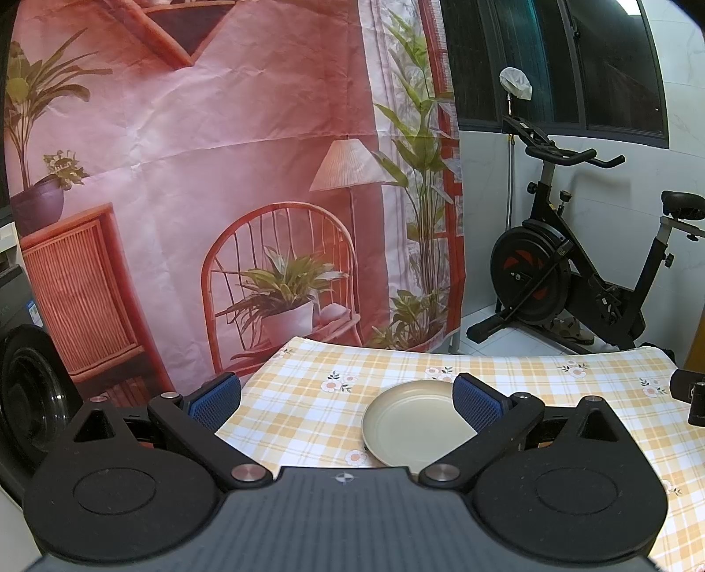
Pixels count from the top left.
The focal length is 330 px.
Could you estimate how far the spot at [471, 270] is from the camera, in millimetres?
About 1638 millimetres from the camera.
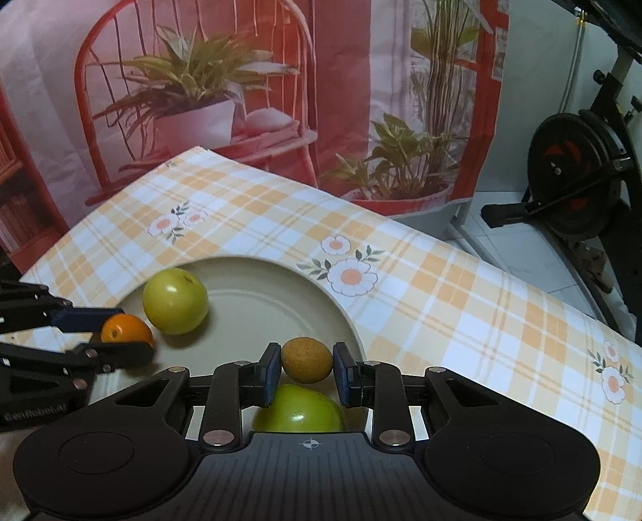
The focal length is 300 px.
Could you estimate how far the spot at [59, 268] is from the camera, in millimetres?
About 273 millimetres from the camera.
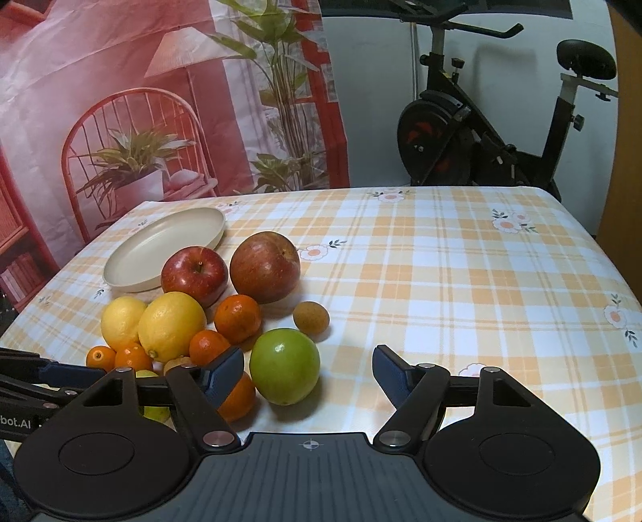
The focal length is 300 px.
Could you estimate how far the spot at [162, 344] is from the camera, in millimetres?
About 206 millimetres from the camera.
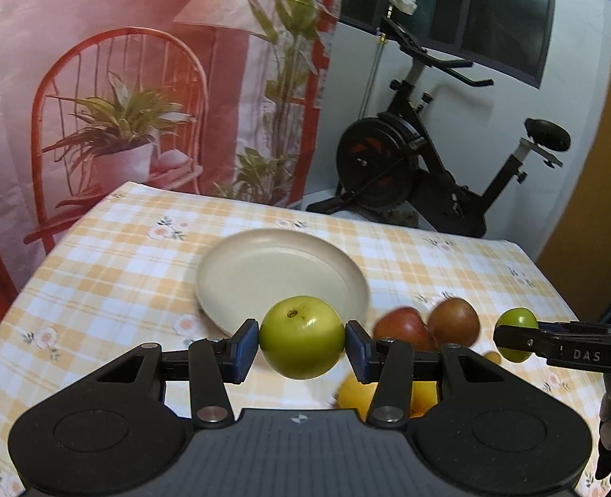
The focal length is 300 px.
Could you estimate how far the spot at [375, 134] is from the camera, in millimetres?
About 1351 millimetres from the camera.
